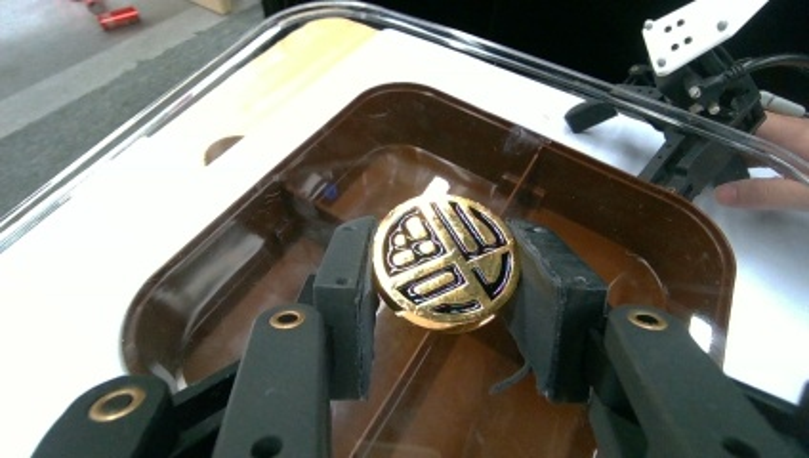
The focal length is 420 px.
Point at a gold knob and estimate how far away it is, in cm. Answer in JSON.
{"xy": [445, 262], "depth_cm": 9.2}
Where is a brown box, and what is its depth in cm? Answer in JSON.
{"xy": [659, 220], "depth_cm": 27.2}
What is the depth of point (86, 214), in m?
0.300
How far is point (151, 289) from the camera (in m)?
0.204
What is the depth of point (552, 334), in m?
0.076
